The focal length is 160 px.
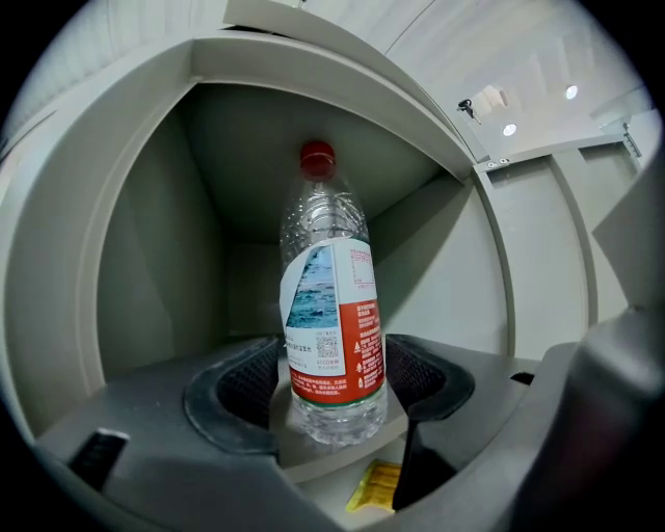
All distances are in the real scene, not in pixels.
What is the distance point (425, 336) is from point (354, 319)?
0.644 feet

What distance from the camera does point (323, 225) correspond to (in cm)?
7.5

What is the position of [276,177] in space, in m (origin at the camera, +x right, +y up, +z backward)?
(-0.065, 0.102, -0.164)

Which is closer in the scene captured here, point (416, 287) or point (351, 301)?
point (351, 301)

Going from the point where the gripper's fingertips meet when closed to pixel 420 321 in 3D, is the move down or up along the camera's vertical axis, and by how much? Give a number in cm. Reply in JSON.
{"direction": "down", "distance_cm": 3.1}

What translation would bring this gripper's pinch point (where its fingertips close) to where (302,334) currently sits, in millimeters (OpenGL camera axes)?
(-22, 22, 43)

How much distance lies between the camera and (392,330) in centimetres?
25.2

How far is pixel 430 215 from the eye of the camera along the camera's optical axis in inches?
7.56

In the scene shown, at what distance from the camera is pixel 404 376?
65 millimetres

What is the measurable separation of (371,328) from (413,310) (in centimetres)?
18.6

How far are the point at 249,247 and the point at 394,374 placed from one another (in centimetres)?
39.7

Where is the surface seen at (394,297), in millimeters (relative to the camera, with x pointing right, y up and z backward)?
(103, -56, -252)

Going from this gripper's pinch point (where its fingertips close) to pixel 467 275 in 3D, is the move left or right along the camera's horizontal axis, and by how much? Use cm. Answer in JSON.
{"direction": "right", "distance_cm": 14.9}

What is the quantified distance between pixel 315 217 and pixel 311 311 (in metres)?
0.045

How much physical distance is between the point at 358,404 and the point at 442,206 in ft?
0.745

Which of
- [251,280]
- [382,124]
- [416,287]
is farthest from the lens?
[251,280]

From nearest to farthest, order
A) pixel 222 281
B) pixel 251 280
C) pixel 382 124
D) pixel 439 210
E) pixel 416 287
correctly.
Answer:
pixel 382 124, pixel 439 210, pixel 416 287, pixel 222 281, pixel 251 280

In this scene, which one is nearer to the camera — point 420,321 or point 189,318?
point 189,318

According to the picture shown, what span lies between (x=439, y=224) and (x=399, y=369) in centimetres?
18.8

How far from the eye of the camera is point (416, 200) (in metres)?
0.210

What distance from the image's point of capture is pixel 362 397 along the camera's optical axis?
63 millimetres

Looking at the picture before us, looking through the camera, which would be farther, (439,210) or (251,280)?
(251,280)

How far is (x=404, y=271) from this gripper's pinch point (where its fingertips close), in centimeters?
16.8

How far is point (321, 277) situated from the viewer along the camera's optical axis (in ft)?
0.224

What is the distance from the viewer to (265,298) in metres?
0.365

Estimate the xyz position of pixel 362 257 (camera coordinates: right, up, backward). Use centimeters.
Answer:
(1.4, 0.4, -7.5)

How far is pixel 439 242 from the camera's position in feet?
0.604
